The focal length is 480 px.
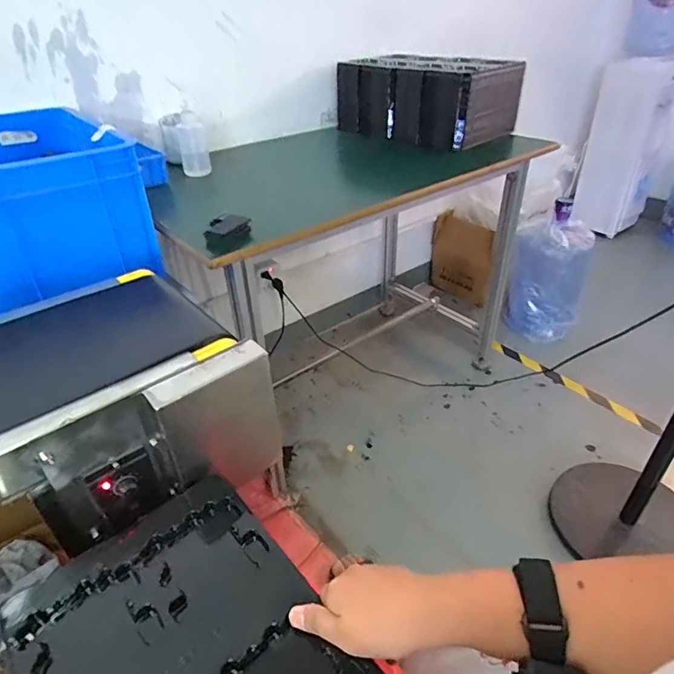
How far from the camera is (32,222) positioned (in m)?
0.670

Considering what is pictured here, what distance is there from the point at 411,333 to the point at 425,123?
32.29 inches

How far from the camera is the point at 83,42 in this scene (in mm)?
988

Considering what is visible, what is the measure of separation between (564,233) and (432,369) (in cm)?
64.6

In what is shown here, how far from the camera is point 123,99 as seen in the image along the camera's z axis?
1087 millimetres

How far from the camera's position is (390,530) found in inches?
48.51

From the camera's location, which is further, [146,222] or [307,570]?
[307,570]

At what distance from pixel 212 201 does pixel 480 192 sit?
41.24 inches

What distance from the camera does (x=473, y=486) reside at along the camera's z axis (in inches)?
52.83

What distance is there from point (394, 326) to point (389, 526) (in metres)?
0.808

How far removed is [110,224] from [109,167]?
0.091 meters

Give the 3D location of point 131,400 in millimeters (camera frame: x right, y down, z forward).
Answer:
(-200, 62, 465)

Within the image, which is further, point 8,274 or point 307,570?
point 307,570

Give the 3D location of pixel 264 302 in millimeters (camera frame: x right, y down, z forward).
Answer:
(-242, -116, 1596)

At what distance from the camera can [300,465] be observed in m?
1.358

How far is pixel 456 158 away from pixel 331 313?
2.887 ft

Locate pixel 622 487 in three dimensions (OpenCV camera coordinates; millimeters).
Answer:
(744, 392, 1246)

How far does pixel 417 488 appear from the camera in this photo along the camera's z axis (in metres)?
1.335

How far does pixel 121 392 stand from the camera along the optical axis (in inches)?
18.23

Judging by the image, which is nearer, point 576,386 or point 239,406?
point 239,406

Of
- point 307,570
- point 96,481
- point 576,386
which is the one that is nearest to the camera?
point 96,481

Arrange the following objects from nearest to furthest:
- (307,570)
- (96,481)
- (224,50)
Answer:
(96,481)
(307,570)
(224,50)

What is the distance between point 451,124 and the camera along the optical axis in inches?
45.64
